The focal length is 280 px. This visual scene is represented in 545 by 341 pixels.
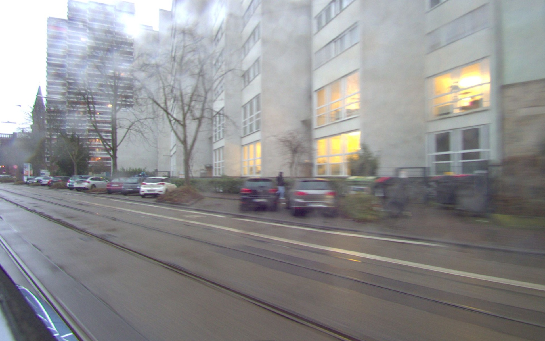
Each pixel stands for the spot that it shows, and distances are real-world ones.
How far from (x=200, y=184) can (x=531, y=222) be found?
22405 mm

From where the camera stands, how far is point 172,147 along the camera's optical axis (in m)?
39.1

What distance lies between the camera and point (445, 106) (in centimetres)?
1849

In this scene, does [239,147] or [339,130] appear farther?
[239,147]

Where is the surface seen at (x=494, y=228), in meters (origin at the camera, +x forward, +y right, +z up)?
(8.10, 6.45, -1.64)

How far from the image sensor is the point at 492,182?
8.45m

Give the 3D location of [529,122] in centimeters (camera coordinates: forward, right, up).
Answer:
(1212, 1120, 195)

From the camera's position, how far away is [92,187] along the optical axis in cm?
2518

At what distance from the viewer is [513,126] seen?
12.5 meters

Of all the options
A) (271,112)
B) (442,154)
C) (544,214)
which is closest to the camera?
(544,214)

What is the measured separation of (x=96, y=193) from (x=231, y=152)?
12113 millimetres

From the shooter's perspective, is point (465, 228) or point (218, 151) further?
point (218, 151)

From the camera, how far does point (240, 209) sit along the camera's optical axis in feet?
40.3

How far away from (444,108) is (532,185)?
1234 centimetres

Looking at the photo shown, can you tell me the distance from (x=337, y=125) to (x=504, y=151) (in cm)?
919

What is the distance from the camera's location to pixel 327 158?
68.3ft

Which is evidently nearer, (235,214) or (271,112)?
(235,214)

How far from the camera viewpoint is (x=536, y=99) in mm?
12005

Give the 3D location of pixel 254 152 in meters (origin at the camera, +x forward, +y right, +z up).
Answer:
(24.30, -1.21, 1.44)

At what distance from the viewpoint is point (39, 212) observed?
12.1 m

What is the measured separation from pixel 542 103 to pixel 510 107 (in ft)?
3.41

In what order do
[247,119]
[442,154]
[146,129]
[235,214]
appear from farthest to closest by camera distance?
1. [146,129]
2. [247,119]
3. [442,154]
4. [235,214]

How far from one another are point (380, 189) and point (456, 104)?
11485 millimetres
